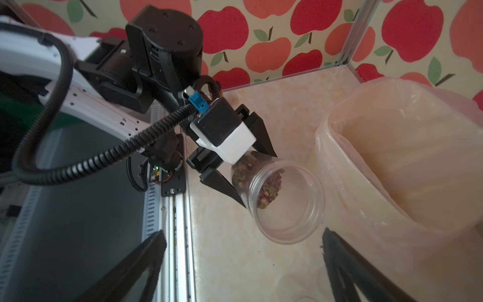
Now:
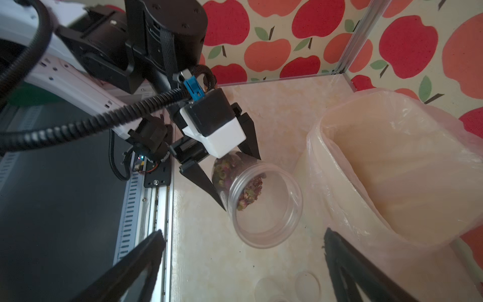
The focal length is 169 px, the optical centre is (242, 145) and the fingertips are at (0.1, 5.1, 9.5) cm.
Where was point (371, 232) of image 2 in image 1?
[389, 222]
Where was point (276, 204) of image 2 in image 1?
[297, 198]
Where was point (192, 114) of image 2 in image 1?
[201, 128]
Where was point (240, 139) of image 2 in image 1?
[250, 142]
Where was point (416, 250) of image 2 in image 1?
[437, 237]
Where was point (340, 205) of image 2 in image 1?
[355, 199]
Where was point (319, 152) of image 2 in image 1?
[329, 148]
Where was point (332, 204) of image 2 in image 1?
[347, 198]
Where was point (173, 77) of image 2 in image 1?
[178, 95]
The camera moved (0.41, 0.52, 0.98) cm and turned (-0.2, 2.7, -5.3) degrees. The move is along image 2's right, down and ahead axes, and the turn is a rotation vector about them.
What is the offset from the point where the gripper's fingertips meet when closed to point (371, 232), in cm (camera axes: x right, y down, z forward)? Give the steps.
In image 1: (389, 222)
Lens distortion: small
Corrected for the turn = (389, 222) rotated by (0.2, -2.7, 5.3) degrees = (368, 231)
Shift in x = 368 - 371 = -3 px, too small to triangulate
Depth by eye ≈ 22.4 cm
Right of the camera ≈ 17.1 cm
Down from the camera ≈ 10.7 cm
Offset = (right, down, depth) - fingertips = (17.1, 10.7, 22.4) - (0.1, 5.1, 9.5) = (17.0, 5.6, 12.9) cm
If I closed now, would that point be between the fingertips? no
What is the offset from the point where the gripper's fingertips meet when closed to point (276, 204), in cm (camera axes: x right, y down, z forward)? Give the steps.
In image 1: (297, 198)
Lens distortion: small
Corrected for the turn = (297, 198) rotated by (0.2, -2.7, 5.3) degrees = (283, 201)
Shift in x = 283 - 276 = 7 px, too small to triangulate
Depth by eye ≈ 17.3 cm
Right of the camera ≈ 3.5 cm
Down from the camera ≈ 5.6 cm
Offset = (right, down, depth) - fingertips = (3.5, 5.6, 17.3) - (0.1, 5.1, 9.5) = (3.4, 0.5, 7.8) cm
If I closed now, would that point be between the fingertips? no
